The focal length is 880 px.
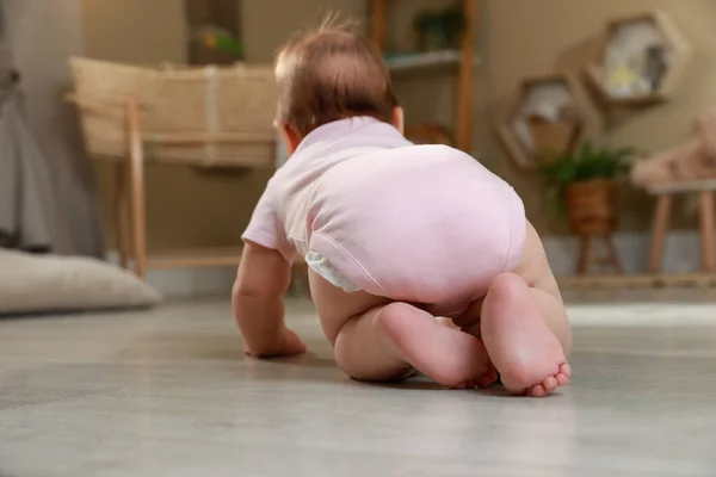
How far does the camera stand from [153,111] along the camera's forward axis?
2.29m

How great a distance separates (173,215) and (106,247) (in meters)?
0.30

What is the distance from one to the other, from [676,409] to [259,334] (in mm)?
503

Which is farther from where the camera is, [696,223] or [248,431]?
[696,223]

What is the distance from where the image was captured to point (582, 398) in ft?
2.16

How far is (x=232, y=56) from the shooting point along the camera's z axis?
9.67ft

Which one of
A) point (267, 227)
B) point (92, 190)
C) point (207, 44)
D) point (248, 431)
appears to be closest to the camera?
point (248, 431)

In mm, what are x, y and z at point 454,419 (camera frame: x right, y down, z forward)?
(64, 120, 583)

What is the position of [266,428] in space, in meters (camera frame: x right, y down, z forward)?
(-0.06, 0.12, 0.57)

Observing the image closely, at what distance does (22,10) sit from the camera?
225 cm

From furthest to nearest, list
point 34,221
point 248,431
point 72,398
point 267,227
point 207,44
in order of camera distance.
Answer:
1. point 207,44
2. point 34,221
3. point 267,227
4. point 72,398
5. point 248,431

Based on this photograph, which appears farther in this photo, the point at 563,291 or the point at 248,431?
the point at 563,291

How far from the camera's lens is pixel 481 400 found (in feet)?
2.18

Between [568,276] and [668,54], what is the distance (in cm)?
79

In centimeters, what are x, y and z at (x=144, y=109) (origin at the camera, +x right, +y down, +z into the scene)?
(-55, -34, 228)

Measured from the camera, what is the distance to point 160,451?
1.66ft

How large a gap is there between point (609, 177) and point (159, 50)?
1.49m

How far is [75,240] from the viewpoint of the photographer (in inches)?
90.4

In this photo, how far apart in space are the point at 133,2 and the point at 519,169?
57.6 inches

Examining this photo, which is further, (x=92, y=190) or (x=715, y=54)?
(x=715, y=54)

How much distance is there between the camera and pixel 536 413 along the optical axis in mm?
600

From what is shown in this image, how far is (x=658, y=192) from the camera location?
2.67 m

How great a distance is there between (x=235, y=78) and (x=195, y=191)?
0.65 metres
